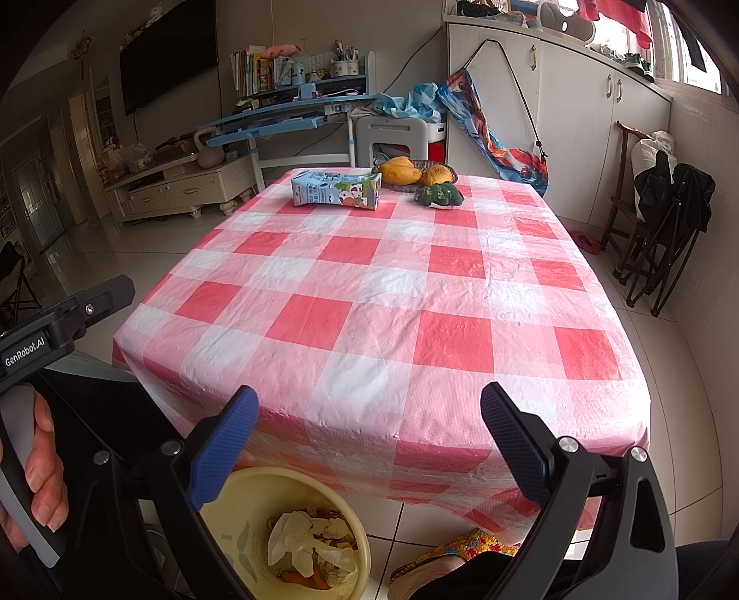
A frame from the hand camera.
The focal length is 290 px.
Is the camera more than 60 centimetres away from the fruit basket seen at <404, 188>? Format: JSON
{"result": false}
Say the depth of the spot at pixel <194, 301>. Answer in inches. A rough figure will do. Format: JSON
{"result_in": 10}
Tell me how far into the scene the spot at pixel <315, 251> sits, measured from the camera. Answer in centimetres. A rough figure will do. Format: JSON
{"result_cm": 30}
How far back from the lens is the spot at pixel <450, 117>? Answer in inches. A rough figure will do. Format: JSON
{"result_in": 39}
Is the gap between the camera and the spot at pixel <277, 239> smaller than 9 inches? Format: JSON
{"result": false}
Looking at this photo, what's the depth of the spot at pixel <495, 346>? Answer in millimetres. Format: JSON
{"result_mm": 191}
